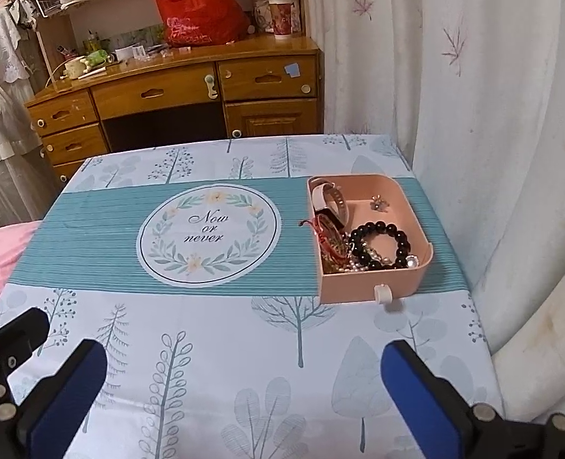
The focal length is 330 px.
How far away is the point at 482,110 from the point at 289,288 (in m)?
0.305

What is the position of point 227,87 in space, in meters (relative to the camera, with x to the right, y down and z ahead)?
(-0.179, -0.493, 1.038)

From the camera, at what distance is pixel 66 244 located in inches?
16.91

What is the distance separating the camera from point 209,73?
999mm

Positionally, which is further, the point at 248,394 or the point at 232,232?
the point at 232,232

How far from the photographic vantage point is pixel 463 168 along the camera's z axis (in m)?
0.361

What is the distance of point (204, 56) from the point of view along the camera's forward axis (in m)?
0.968

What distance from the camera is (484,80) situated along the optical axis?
28.0 centimetres

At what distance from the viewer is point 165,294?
0.360 meters

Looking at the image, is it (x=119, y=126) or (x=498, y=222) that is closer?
(x=498, y=222)

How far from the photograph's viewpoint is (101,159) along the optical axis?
621 millimetres

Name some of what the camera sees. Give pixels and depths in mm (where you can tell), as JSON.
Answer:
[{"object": "black bead bracelet", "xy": [380, 241]}, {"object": "red string bracelet", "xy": [328, 236]}, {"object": "pale-strapped watch", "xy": [331, 200]}, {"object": "small charm", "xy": [377, 201], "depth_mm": 443}, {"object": "white curtain", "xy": [536, 146]}, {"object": "pink tray", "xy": [371, 287], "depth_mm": 331}]

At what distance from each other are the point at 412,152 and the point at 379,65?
22.8 centimetres

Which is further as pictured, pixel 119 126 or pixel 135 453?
pixel 119 126

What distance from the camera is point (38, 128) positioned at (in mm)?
1036

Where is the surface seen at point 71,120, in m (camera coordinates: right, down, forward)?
(-0.824, -0.451, 1.046)

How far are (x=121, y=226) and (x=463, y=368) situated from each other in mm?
493

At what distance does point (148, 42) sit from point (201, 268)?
146.2cm
